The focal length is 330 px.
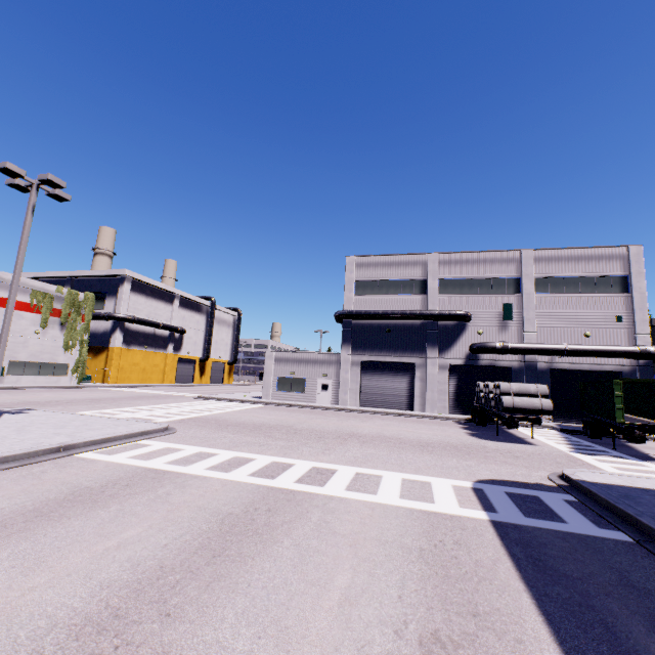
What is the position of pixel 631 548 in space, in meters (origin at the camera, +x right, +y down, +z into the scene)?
(5.80, 4.20, 6.24)

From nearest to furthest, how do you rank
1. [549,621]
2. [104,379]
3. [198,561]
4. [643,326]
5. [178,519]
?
1. [549,621]
2. [198,561]
3. [178,519]
4. [643,326]
5. [104,379]

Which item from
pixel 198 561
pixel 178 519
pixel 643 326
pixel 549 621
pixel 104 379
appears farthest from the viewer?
pixel 104 379

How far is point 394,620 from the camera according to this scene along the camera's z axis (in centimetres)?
398

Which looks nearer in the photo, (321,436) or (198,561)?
(198,561)

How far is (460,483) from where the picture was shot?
31.8 ft

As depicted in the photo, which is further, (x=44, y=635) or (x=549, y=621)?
(x=549, y=621)

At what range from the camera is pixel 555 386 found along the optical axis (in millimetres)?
27484

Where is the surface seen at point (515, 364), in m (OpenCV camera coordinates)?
(16.18, 3.22, 28.22)

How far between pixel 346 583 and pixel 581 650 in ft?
9.07

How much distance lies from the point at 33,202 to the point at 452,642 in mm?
18700

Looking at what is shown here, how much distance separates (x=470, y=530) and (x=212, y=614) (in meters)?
5.05

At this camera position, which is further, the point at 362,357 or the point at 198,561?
the point at 362,357

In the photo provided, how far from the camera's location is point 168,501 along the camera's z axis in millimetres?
7102

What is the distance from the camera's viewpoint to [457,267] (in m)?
30.7

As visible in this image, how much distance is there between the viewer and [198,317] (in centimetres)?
6166

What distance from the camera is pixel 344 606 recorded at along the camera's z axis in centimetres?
418

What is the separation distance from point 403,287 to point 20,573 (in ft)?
100

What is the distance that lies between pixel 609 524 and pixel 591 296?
87.8 feet

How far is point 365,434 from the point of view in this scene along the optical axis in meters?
17.3

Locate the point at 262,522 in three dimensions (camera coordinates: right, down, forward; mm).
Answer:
(-1268, 3804, 6391)

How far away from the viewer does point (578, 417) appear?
26.7 metres

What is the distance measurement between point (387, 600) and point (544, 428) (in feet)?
84.2
